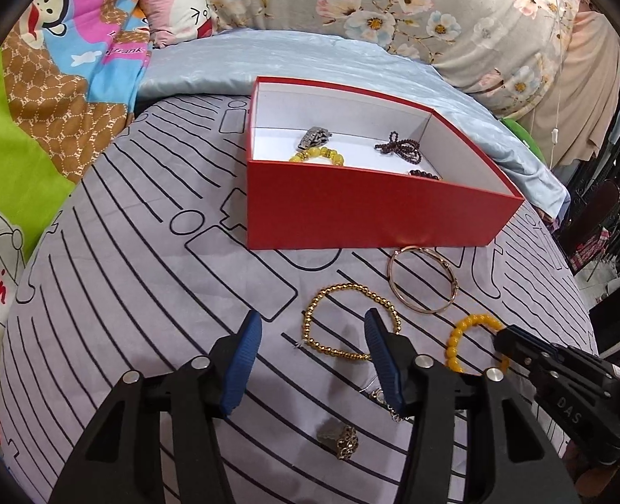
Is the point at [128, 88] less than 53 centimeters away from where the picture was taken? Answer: yes
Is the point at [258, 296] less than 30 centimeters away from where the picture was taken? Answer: yes
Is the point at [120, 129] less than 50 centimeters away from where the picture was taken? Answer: yes
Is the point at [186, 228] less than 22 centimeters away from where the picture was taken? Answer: yes
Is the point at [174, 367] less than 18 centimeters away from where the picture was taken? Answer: yes
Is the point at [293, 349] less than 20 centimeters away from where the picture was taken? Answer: yes
